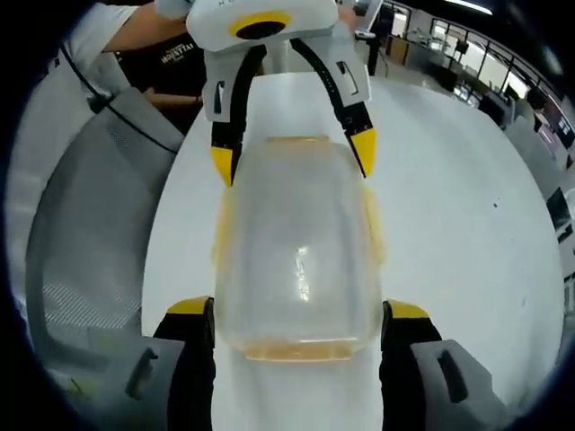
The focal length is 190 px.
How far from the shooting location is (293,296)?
121 millimetres

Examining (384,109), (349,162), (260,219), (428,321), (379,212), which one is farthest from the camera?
(384,109)

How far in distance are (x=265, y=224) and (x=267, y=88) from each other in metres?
0.416

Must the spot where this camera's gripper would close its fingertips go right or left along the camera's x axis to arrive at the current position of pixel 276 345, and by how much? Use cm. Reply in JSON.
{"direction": "left", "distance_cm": 2.4}

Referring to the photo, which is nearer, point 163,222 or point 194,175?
point 163,222

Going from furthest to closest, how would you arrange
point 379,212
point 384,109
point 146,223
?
point 384,109 → point 146,223 → point 379,212

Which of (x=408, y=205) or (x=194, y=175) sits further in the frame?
(x=194, y=175)

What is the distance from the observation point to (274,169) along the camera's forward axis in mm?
166

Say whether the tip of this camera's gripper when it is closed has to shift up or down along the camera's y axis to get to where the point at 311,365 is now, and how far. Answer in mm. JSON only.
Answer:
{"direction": "down", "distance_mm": 82}

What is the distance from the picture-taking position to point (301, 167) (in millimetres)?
166

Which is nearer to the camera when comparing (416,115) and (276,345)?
(276,345)

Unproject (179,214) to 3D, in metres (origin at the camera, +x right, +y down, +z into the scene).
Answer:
(-0.159, -0.007, 0.225)

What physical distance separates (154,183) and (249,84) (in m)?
0.248

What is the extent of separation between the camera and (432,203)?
0.218 m

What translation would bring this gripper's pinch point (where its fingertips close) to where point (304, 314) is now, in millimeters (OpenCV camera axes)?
(-6, 8, -12)

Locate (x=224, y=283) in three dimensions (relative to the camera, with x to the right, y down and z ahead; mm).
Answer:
(-52, 46, 125)

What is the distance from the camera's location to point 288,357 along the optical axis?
0.327ft

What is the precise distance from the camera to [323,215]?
146 millimetres

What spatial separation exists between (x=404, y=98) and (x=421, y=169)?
297mm

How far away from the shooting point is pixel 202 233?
0.692 feet

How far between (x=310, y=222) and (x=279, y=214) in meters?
0.024

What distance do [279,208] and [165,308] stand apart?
7.07 inches

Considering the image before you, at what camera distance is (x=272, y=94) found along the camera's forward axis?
0.370 meters

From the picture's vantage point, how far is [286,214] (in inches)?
5.79

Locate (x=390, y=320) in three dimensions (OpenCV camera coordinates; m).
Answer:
(0.048, 0.051, 0.078)

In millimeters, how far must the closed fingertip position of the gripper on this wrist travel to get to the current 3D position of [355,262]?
40

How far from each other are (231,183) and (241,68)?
0.105 m
